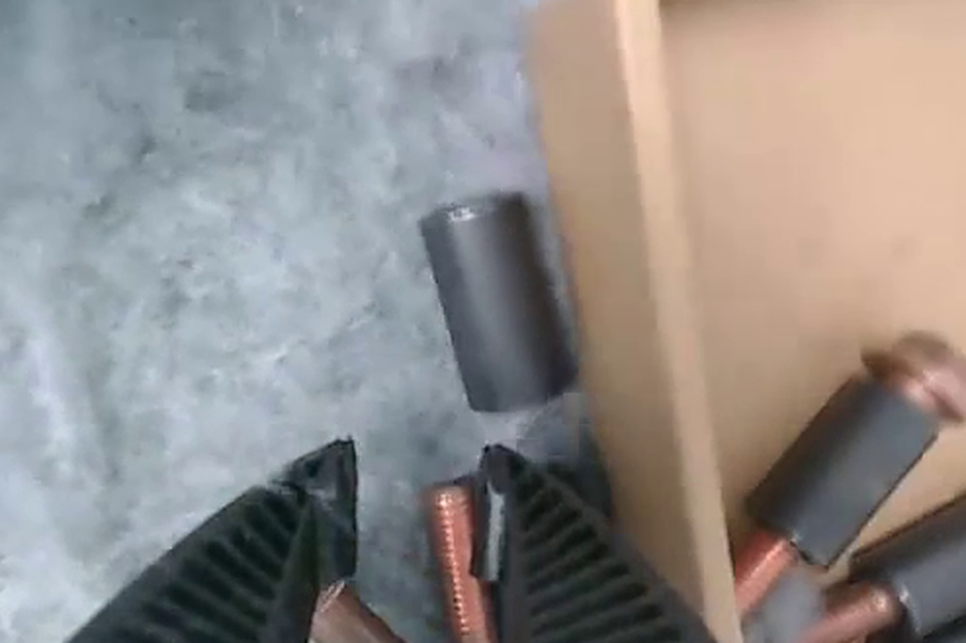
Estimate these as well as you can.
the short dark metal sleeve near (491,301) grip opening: 2.1 cm
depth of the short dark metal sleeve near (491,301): 14.9 cm
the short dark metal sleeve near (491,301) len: 3.8 cm
